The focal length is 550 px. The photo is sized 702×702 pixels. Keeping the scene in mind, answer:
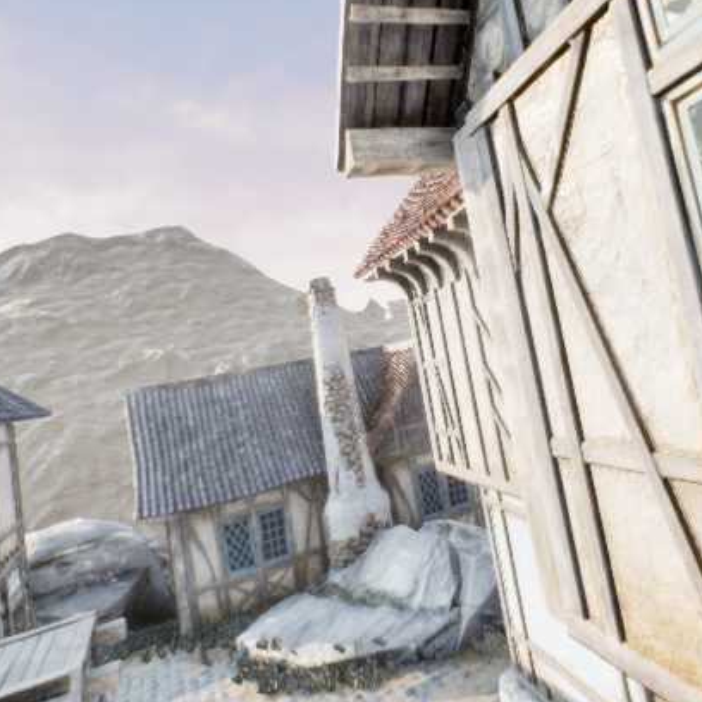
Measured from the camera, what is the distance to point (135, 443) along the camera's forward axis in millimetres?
15173

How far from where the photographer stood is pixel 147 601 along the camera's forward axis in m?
15.8

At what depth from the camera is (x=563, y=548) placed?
9.74 ft

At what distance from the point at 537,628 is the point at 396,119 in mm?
6547

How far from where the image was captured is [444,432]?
741 centimetres

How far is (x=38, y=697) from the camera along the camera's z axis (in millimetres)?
6456

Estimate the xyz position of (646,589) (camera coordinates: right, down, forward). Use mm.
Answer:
(1331, 1059, 2438)

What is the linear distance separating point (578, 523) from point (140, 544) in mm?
15350

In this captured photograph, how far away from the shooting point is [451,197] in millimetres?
4829

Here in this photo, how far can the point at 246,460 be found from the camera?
15.2 metres

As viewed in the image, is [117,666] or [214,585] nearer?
[117,666]

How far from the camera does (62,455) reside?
48488 mm

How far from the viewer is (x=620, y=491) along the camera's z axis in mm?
2478

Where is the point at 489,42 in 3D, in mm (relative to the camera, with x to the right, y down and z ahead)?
(869, -1937, 3180)

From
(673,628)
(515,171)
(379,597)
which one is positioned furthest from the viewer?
(379,597)

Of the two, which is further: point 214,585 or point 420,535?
point 214,585

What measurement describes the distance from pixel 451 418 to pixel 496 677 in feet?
18.2

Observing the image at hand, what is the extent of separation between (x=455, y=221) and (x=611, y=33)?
316 centimetres

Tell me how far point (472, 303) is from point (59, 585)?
1376 cm

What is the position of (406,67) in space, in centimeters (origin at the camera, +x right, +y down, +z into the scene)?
(37, -184, 337)

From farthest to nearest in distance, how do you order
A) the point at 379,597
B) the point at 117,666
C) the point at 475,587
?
the point at 379,597 → the point at 475,587 → the point at 117,666

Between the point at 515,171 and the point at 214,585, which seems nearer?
the point at 515,171

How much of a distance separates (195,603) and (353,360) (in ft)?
25.3
